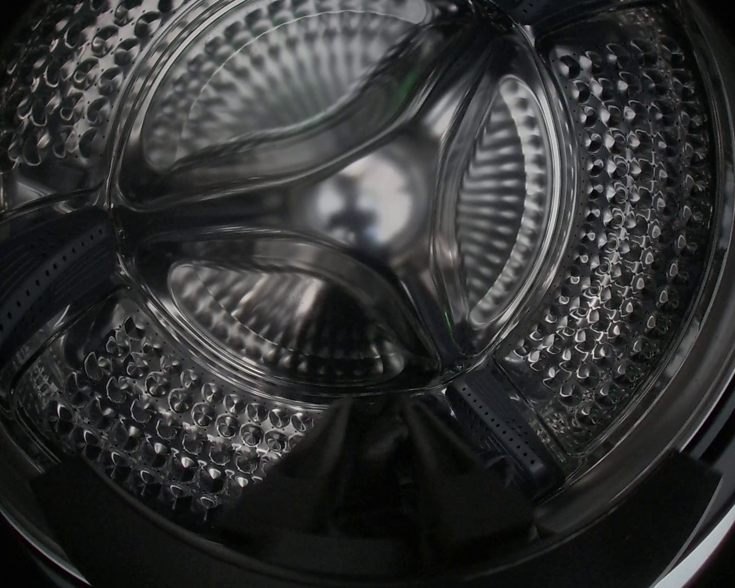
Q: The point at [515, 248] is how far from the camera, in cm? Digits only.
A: 23.2
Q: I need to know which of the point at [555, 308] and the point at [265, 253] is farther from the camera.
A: point at [555, 308]
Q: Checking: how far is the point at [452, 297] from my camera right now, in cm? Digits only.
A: 22.3
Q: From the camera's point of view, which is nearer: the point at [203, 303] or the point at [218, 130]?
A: point at [218, 130]
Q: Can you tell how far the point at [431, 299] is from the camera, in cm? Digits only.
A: 21.7
